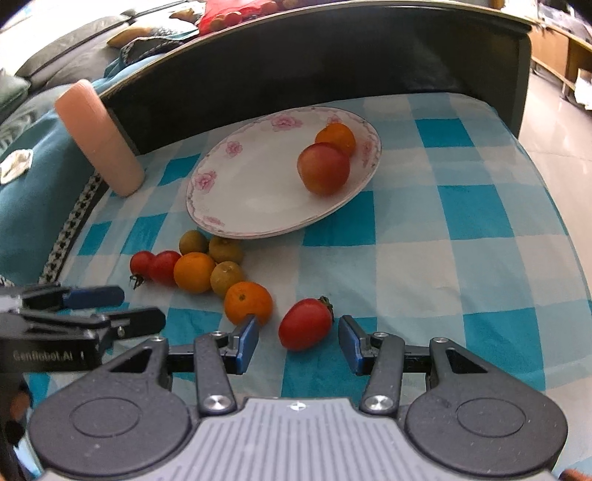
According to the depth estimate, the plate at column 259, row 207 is 24.1 centimeters from the camera.
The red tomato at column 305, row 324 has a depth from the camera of 15.4 centimeters.
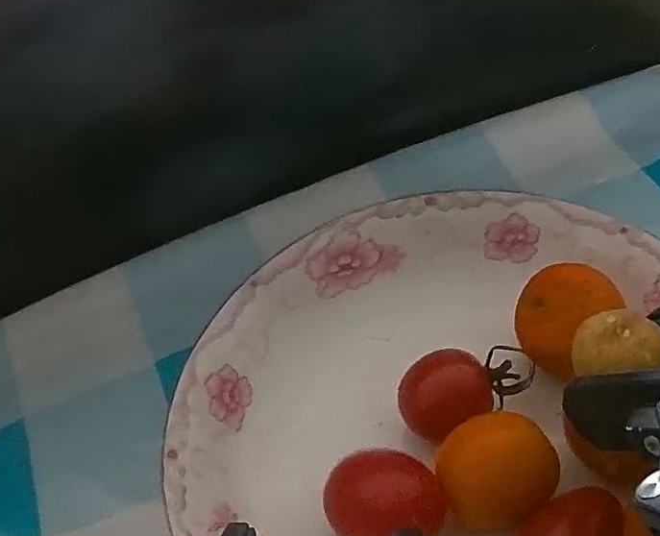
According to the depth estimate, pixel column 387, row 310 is 24.9 centimeters from the camera.
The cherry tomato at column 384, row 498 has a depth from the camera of 17.8 centimeters.
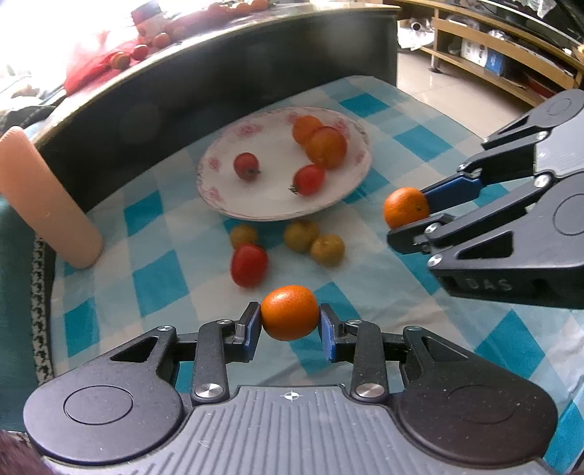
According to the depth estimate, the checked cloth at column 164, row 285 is 23.6 centimeters from the camera.
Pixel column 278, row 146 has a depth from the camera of 30.7 centimeters.
